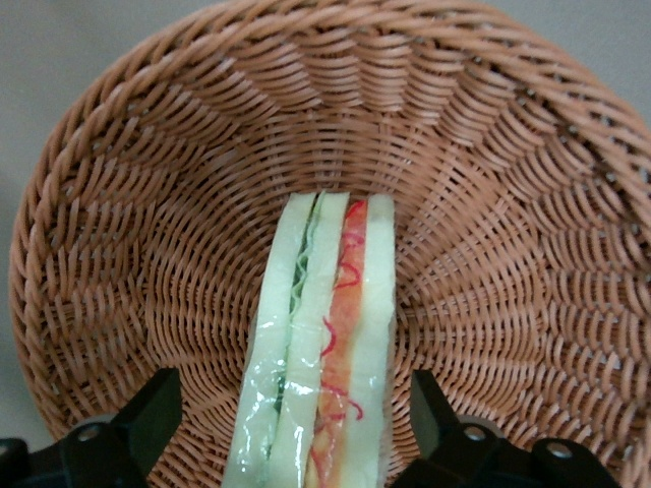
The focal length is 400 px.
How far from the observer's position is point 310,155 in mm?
185

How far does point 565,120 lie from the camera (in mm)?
138

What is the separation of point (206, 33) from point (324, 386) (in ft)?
0.427

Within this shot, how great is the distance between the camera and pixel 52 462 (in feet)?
0.330

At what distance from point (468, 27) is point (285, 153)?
0.092 meters

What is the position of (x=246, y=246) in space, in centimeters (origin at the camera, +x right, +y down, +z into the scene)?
(-4.1, -0.1, 20.1)

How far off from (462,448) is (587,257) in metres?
0.115

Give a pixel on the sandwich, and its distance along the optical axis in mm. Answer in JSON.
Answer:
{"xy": [320, 346], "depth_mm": 139}

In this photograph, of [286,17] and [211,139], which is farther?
[211,139]

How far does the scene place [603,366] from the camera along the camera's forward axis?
178mm

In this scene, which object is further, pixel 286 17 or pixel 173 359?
pixel 173 359

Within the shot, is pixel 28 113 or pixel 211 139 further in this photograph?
pixel 28 113

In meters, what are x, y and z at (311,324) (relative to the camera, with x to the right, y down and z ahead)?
(-0.006, 0.027, 0.143)

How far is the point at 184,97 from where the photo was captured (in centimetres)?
15.7

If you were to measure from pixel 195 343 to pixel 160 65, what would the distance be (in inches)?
5.63

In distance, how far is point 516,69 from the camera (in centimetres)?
13.2

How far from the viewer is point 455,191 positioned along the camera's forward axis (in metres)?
0.184

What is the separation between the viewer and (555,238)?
18.2 cm
